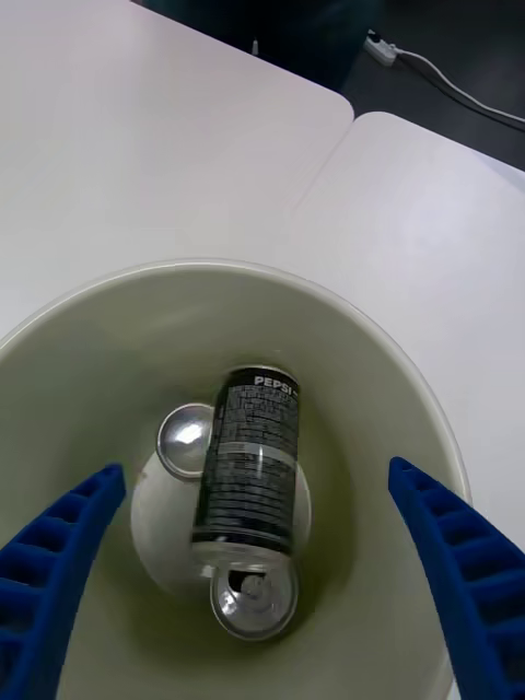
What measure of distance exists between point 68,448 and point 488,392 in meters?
0.370

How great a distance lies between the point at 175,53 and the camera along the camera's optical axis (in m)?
0.556

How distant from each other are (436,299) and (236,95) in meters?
0.353

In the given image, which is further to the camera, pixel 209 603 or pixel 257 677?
pixel 209 603

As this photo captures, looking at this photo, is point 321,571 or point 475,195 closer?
point 321,571

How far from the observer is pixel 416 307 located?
1.453 ft

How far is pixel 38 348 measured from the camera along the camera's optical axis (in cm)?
18.6

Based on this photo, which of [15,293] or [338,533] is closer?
[338,533]

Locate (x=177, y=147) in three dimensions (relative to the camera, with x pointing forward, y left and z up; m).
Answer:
(0.502, 0.098, 0.241)

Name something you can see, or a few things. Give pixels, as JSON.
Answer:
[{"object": "can", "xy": [248, 482]}, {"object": "white cable", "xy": [447, 82]}]

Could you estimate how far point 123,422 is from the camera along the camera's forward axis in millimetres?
292

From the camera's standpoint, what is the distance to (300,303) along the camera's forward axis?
0.201 meters

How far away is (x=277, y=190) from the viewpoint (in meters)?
0.489

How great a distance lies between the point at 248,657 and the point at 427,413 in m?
0.210

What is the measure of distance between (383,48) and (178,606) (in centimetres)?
209.0

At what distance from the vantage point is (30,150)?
488 millimetres

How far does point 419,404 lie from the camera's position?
180 millimetres

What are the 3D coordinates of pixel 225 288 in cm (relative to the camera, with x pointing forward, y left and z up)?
(20.6, 1.7, 3.1)
